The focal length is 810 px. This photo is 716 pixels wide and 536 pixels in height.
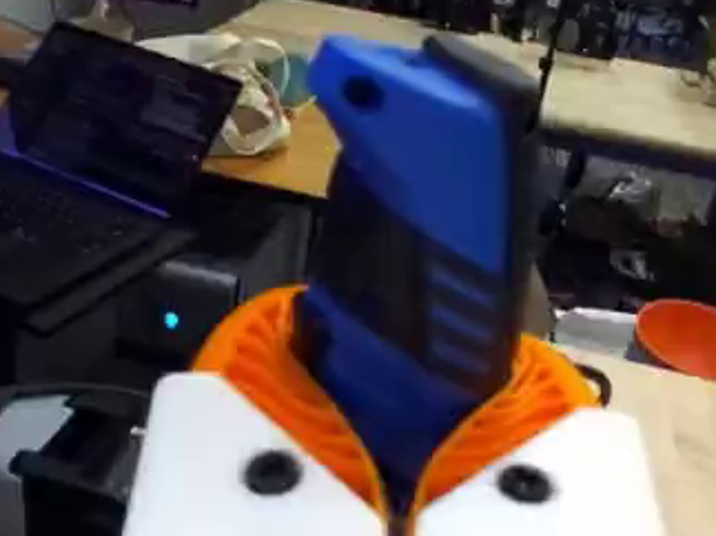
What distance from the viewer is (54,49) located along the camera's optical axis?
1.076 metres

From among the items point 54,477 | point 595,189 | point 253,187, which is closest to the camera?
point 54,477

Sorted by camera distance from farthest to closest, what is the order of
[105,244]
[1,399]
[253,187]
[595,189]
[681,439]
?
[595,189]
[253,187]
[105,244]
[681,439]
[1,399]

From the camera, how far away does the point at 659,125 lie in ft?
7.233

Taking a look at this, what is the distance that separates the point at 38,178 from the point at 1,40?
1.092 metres

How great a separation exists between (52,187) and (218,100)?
230 millimetres

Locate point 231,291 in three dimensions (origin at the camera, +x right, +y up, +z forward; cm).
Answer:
(-23.8, -4.4, 153.6)

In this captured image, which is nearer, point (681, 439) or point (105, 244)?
point (681, 439)

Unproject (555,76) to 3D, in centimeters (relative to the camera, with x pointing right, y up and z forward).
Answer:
(61.3, 59.7, 249.5)

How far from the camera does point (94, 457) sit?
39.5 centimetres

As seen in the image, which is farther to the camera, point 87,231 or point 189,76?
point 189,76

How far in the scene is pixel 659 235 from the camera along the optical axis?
2.580 m

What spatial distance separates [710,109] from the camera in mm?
2432

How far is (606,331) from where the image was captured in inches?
43.74

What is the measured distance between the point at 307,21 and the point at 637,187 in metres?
1.248

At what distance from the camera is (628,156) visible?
6.924 feet

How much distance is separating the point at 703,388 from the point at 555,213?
1.851 meters

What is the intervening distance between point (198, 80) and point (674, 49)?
4.194m

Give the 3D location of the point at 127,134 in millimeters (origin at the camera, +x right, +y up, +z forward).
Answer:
(-285, 166, 1004)

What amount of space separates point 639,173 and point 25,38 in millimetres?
2274

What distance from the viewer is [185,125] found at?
0.986 metres

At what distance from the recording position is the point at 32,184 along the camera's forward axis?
997 millimetres

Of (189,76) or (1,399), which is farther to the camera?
(189,76)
